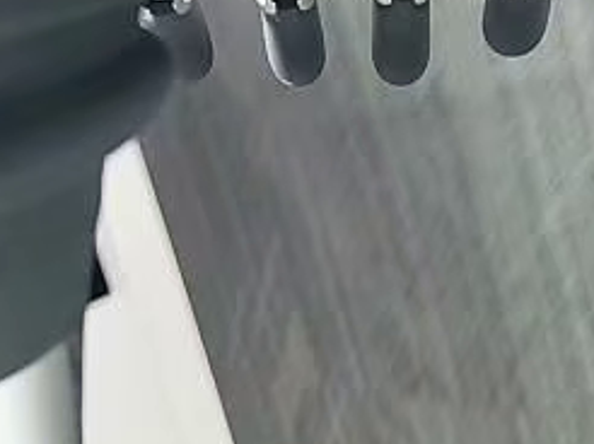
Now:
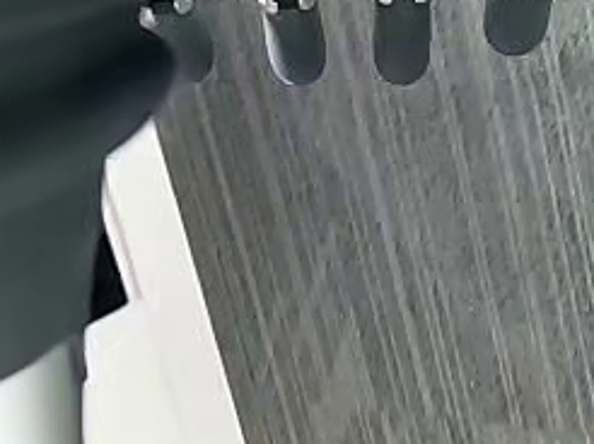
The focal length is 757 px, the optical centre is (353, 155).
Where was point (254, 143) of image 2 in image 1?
[216, 153]
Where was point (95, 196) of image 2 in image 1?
on the gripper
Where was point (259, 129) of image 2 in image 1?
[219, 141]
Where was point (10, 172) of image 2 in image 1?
on the gripper
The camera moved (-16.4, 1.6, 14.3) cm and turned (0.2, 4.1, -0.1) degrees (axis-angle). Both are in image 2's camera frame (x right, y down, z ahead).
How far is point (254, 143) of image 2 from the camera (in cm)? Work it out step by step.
Same point in image 1: (216, 153)
Lens distortion: small
Without the rotation = (216, 153) rotated by (-0.2, -4.1, 0.1) degrees = (159, 155)
Shift in x = 159 - 254 = -95 px
Pixels from centre = 159 - 353 = -194 px
Depth = (focal length * move right - pixels from centre * move ahead) / shift = (757 * (-16.4) - (-194) * 14.3) / (-95) = (-12414.8 - (-2774.2)) / (-95) = -9640.6 / (-95) = 101.5 cm
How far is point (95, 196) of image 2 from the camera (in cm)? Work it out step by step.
Same point in image 1: it moves with the camera, so can't triangulate
Depth by eye ≈ 6.6 cm
